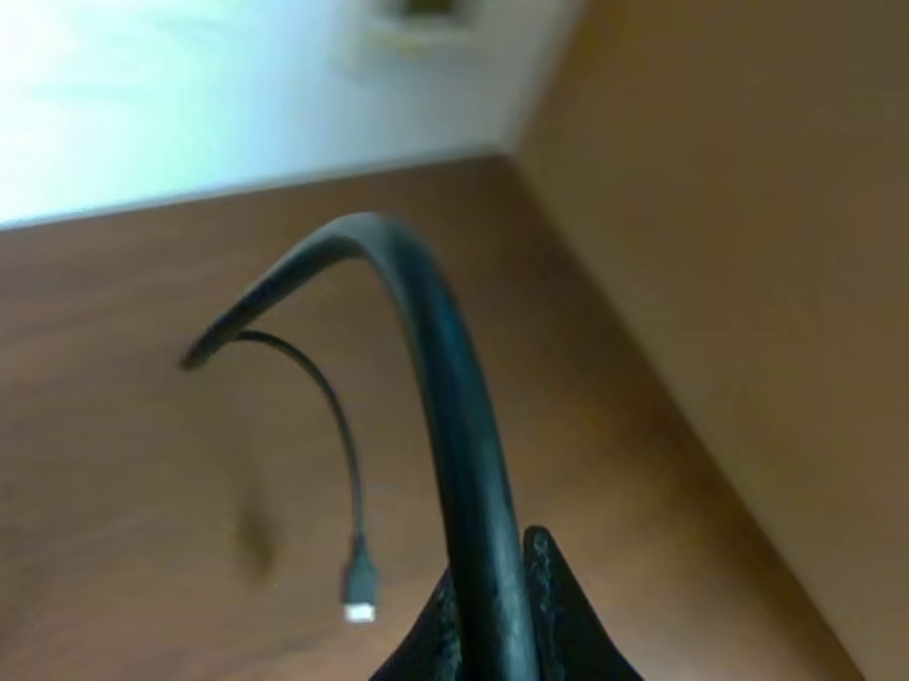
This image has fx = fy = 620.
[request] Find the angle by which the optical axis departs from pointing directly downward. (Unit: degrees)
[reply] 35
